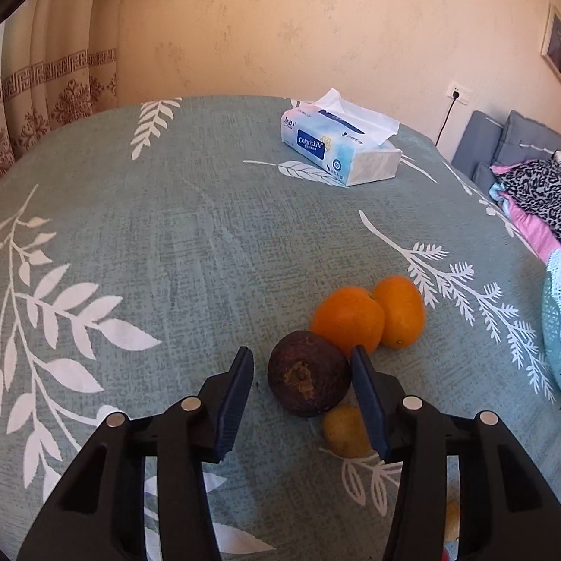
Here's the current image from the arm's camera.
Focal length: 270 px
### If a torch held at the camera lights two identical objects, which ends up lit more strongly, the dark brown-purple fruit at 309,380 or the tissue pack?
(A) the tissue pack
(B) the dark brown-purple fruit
(B)

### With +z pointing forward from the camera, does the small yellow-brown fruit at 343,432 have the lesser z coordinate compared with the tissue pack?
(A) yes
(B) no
(A)

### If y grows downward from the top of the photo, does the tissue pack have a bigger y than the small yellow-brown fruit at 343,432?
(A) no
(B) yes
(A)

